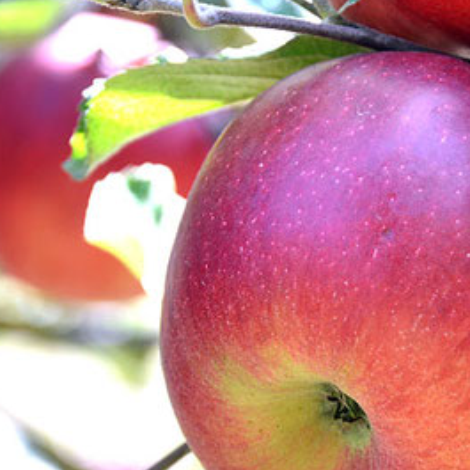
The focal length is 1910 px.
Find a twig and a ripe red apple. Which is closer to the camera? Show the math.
Twig: at (252, 18), depth ≈ 30.7 cm
Ripe red apple: at (41, 149), depth ≈ 53.5 cm
Comparison: 30.7 < 53.5
Closer: twig
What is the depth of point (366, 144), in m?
0.29
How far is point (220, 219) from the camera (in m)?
0.29
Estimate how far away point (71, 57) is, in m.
0.55
